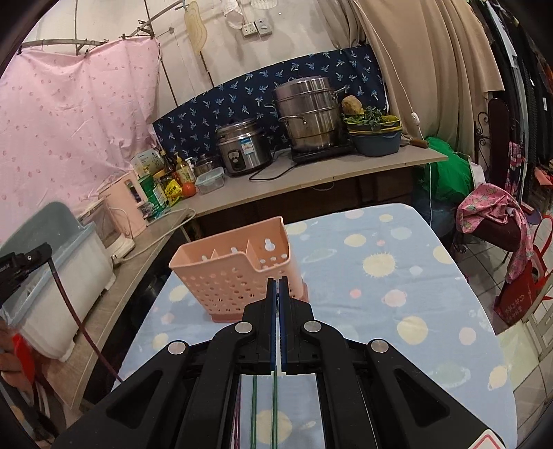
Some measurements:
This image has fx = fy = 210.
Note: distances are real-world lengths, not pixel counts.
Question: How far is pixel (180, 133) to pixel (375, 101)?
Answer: About 1195 mm, straight-line.

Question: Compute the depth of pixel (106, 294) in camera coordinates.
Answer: It's about 449 mm away.

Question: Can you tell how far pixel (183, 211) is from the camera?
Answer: It's about 789 mm away.

